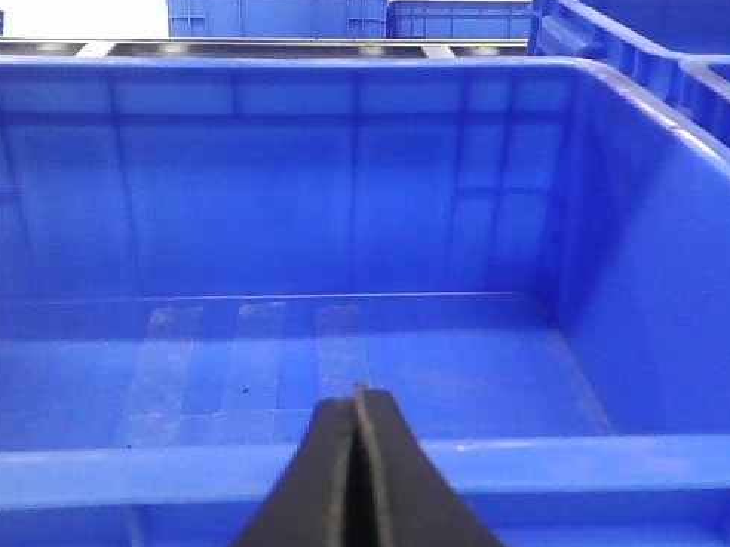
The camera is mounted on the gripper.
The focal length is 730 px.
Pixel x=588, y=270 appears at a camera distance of 42.8 cm.
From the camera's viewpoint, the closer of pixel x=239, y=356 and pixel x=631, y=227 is pixel x=631, y=227.
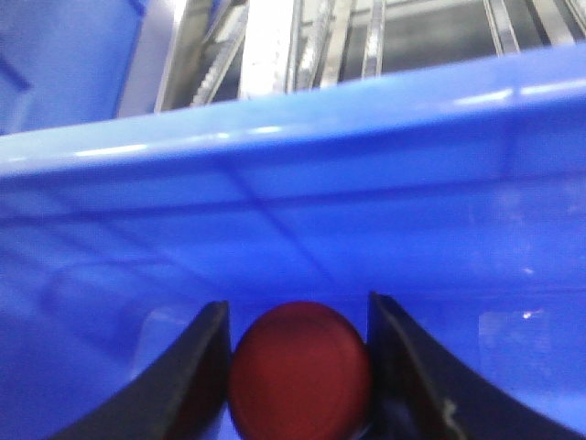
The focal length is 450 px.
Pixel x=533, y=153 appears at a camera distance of 11.3 cm.
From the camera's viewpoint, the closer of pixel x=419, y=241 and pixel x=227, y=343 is pixel x=227, y=343.
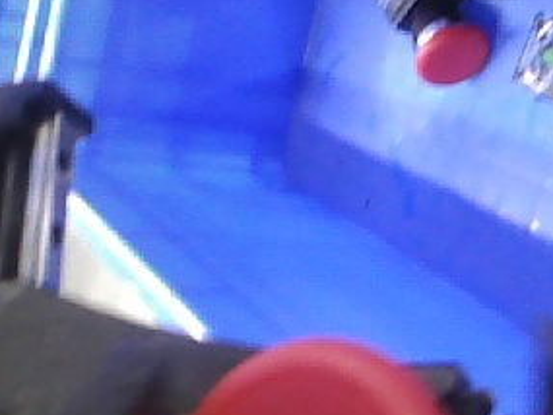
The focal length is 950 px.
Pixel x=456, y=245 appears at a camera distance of 47.4 cm.
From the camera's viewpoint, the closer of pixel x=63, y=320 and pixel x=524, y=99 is pixel x=63, y=320.
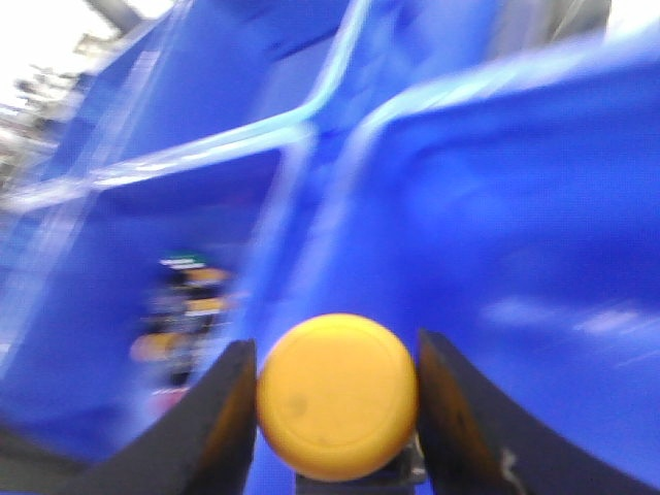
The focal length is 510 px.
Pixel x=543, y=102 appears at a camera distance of 21.9 cm.
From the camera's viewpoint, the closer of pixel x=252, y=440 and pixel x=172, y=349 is pixel x=252, y=440.
